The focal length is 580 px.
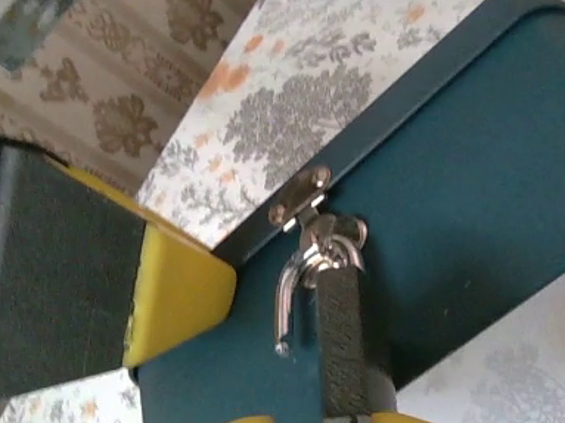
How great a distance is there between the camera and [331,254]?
0.468 feet

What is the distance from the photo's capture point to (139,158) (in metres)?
0.637

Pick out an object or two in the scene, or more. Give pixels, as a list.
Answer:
- padlock [340,326]

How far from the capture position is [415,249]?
5.33 inches

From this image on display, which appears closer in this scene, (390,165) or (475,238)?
(475,238)

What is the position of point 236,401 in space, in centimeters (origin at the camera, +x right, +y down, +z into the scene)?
(-1.2, 5.1, 15.4)

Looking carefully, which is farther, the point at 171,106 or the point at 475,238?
the point at 171,106

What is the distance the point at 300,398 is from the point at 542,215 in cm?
7.0

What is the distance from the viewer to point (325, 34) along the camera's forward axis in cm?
46.4

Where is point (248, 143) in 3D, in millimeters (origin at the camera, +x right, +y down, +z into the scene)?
(-26, -54, 461)

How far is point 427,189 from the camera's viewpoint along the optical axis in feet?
0.457

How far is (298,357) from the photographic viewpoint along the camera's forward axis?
145 mm

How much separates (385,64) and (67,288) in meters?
0.305

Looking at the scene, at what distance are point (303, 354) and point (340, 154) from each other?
5.6cm

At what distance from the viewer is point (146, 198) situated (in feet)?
1.769

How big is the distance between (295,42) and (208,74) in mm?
200

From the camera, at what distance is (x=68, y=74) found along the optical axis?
58.0cm

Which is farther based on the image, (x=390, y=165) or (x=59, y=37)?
(x=59, y=37)
